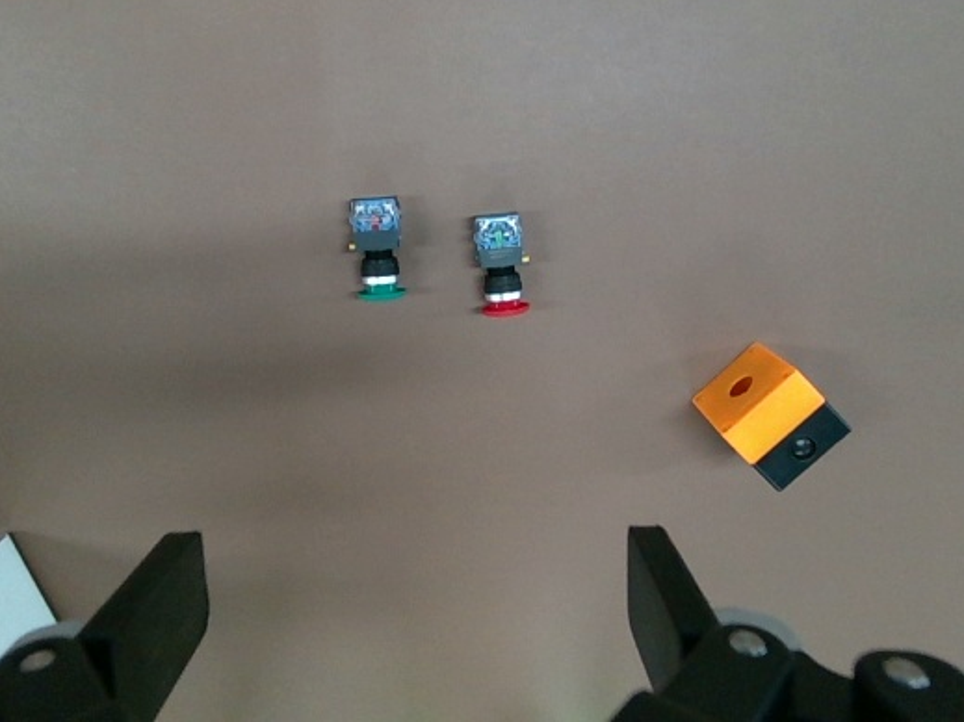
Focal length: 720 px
### Could you work out how far sideways the hand has to go to line up with the block seen at <771, 416> in cm? Answer in JSON. Count right as positive.
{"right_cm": 23.1}

### With 16 cm more along my pointing direction, would I still be short of the block seen at <771, 416>? Answer in JSON.
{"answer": true}

